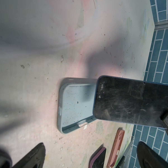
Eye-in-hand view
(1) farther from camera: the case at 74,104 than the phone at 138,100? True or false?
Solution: true
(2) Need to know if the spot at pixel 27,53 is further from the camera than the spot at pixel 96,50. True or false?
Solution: false
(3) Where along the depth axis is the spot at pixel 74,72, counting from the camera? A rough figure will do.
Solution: The camera is 15 cm from the spot at pixel 74,72.
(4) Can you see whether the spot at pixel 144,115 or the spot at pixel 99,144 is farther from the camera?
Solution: The spot at pixel 99,144 is farther.
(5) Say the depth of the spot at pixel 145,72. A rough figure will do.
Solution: 63 cm or so.
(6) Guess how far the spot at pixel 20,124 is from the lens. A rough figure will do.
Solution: 11 cm, roughly.
